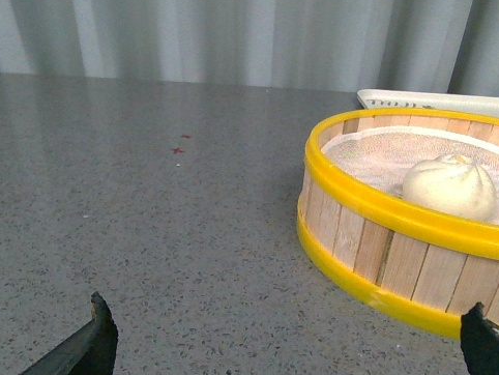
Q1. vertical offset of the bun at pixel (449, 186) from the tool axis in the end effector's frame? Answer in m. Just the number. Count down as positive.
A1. 0.029

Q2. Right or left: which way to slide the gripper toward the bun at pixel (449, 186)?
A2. right

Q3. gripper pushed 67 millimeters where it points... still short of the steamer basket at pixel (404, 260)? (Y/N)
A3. Y.

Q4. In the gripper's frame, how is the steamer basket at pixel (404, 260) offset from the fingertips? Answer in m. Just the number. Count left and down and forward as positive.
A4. [-0.071, 0.045, 0.100]

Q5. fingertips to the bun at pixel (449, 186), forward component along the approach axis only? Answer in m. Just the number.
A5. 0.158

